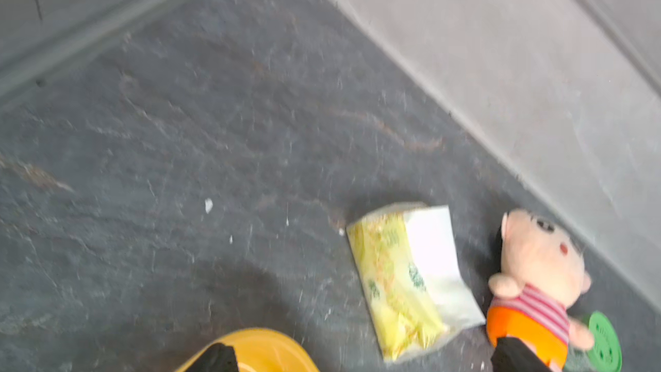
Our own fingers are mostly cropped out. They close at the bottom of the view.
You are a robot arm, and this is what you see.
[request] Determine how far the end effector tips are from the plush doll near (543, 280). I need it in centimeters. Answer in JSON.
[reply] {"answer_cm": 36.5}
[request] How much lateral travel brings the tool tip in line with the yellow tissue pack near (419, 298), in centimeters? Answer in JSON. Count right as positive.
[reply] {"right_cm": 5.0}
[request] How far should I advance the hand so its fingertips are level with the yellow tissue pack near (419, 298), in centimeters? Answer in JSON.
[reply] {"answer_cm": 17.1}
